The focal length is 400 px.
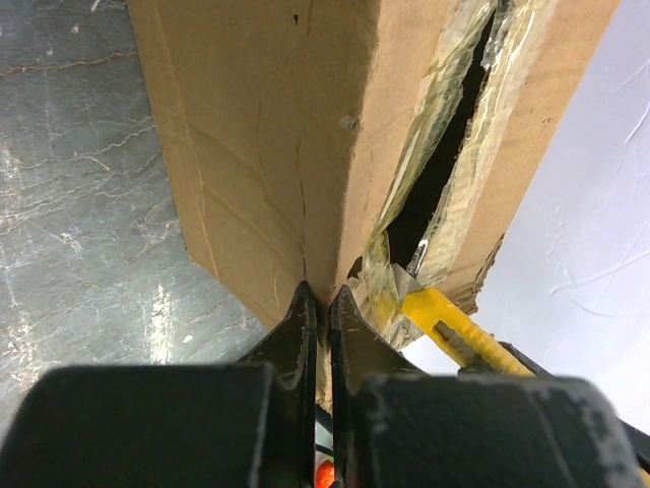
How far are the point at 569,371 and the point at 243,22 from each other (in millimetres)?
715

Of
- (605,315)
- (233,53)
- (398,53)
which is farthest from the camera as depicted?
(605,315)

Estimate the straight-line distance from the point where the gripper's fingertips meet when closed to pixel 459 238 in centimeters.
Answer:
6.9

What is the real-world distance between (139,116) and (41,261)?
0.079 metres

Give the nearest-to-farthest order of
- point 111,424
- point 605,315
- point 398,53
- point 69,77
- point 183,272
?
1. point 111,424
2. point 398,53
3. point 69,77
4. point 183,272
5. point 605,315

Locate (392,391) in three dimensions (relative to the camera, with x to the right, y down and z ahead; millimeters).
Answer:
(5, 12, 33)

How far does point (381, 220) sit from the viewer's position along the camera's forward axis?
4.59 inches

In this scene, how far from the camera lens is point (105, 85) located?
16.3cm

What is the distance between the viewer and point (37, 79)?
14.5 centimetres

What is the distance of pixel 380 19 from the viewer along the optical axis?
0.237 ft

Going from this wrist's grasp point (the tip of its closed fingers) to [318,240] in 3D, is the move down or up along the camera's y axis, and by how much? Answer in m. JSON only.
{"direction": "up", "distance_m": 0.021}

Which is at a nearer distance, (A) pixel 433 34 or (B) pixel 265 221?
(A) pixel 433 34

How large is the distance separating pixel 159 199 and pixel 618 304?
0.620 m

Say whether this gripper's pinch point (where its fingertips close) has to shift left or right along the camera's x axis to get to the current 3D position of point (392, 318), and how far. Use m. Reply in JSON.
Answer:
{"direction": "right", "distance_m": 0.030}

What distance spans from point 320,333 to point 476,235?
0.372 ft

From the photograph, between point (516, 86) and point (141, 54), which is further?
point (141, 54)

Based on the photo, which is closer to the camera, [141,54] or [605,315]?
[141,54]

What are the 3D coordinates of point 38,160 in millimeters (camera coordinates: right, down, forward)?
(-117, -34, 158)

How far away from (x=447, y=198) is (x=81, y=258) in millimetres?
173

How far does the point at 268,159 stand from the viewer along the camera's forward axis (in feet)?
0.368

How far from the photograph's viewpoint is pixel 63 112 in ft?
0.512

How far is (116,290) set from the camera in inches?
8.56

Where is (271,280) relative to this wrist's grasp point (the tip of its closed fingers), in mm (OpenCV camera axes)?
(-20, -6, 1)

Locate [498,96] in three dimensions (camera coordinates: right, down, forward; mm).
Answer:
(50, -45, 119)

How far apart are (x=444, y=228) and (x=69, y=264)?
174 mm

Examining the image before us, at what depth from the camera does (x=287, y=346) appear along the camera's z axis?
0.295ft

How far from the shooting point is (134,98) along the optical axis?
0.174 m
